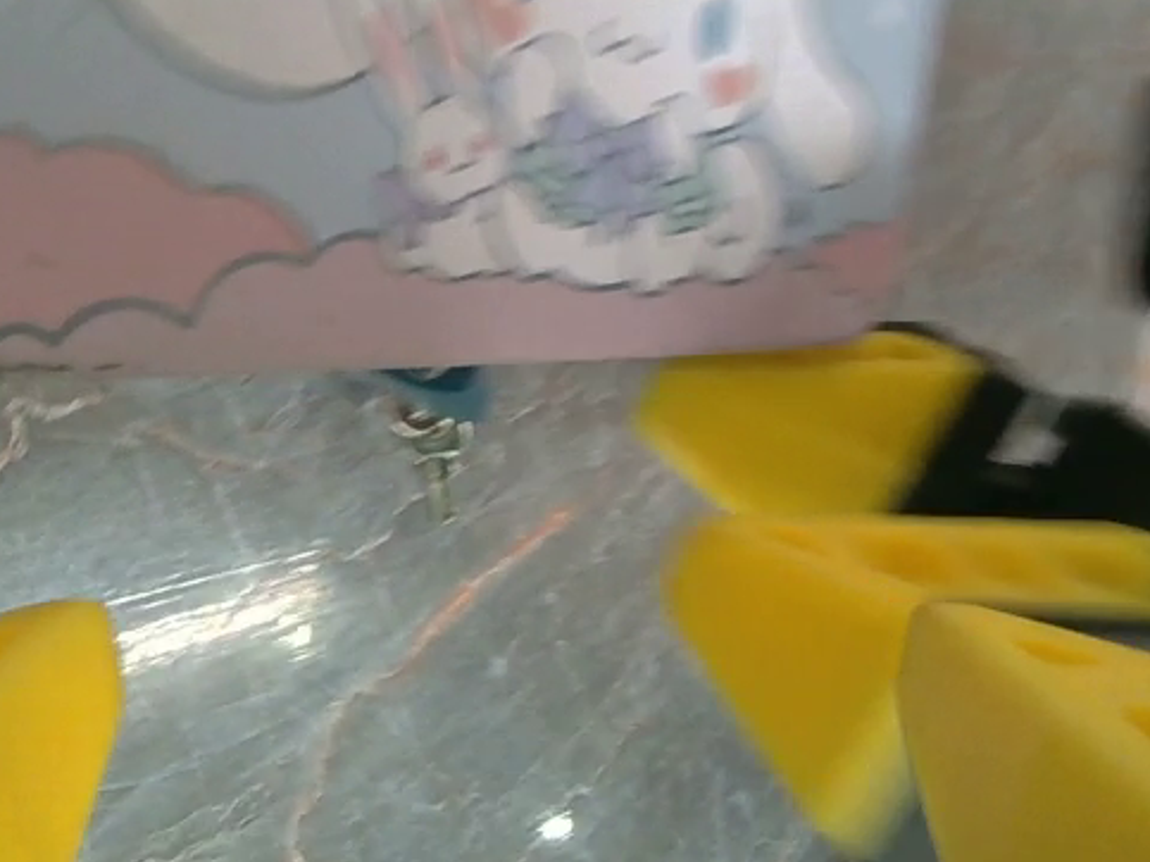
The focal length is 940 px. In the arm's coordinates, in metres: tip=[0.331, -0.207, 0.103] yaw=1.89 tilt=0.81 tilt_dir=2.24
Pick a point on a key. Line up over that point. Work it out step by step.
Key: pixel (439, 463)
Spot straight below the gripper: (133, 437)
Offset right in the image ≈ 0.066 m
Offset up in the image ≈ -0.023 m
Image right, in the arm's axes = (cos(yaw), sin(yaw)) = (cos(1.89), sin(1.89)) = (-0.314, 0.949)
Image up, in the arm's axes = (-sin(yaw), cos(yaw)) = (-0.949, -0.314)
Move = offset right * image right + offset up * image up = 0.066 * (-0.314, 0.949) + (-0.023) * (-0.949, -0.314) = (0.001, 0.070) m
Goal = tip + move = (0.331, -0.207) + (0.001, 0.070) = (0.332, -0.137) m
Distance to move = sqrt(0.001^2 + 0.070^2) = 0.070 m
Lined up before the move (within 0.02 m)? 0.070 >= 0.02, so no
